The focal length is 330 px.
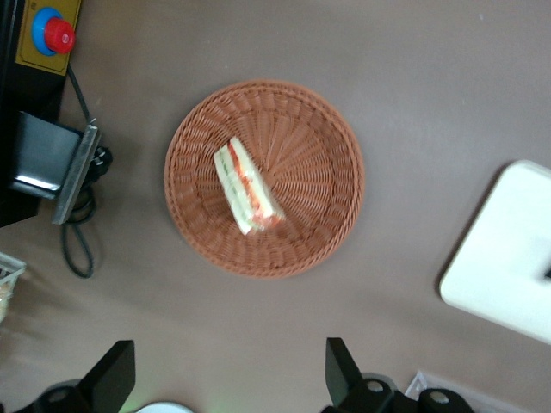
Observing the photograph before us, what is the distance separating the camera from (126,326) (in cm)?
60.8

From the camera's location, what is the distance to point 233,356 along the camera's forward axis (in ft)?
2.044

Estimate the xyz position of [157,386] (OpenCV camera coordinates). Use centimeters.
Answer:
(-23.1, 33.9, 63.8)

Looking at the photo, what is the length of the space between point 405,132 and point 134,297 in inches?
21.24

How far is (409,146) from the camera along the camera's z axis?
53.2 cm

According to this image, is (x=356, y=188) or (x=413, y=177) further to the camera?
(x=413, y=177)

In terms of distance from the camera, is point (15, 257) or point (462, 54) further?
point (15, 257)

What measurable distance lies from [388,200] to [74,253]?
545 millimetres

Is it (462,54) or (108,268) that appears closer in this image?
(462,54)

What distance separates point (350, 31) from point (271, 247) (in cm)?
35.2

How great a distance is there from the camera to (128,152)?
0.533 metres

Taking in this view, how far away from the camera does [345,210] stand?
1.666 feet

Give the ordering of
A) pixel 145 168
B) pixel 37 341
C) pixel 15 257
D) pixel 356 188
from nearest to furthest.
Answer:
pixel 356 188, pixel 145 168, pixel 15 257, pixel 37 341

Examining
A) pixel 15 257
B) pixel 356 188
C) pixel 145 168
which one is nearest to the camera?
pixel 356 188

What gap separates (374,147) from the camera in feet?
1.746

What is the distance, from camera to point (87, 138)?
46.2 centimetres

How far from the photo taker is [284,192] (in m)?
0.531

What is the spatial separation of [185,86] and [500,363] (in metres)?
0.748

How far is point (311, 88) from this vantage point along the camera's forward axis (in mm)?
511

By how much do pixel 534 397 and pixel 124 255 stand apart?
2.667 feet

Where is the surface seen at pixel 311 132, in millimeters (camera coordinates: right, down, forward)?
(51, -119, 512)

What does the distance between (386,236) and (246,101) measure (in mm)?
318

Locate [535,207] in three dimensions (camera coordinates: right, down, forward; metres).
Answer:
(0.430, -0.005, 0.553)
